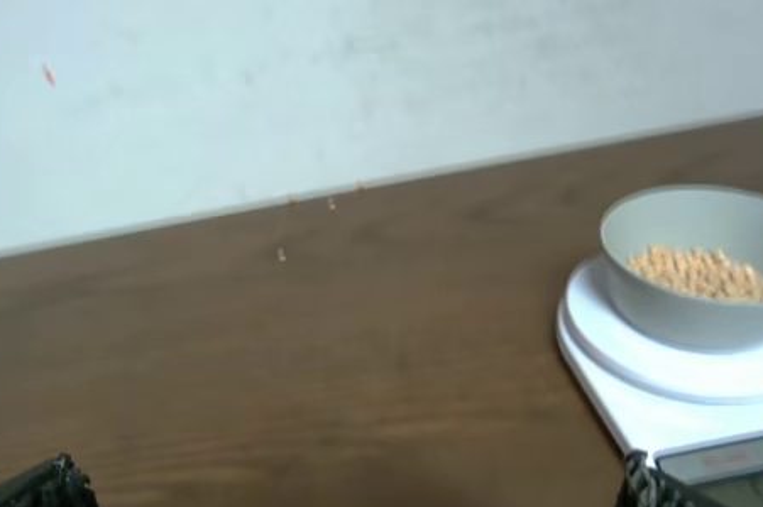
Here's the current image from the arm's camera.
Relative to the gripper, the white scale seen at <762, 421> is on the right.
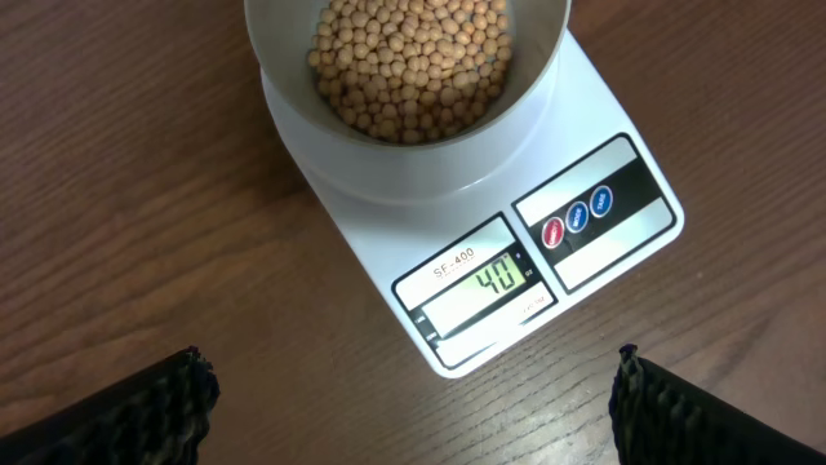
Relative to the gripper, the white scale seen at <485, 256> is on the right.
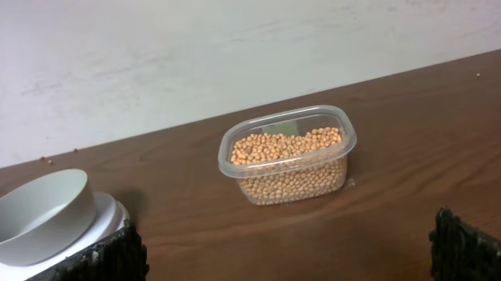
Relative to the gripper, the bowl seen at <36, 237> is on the left.
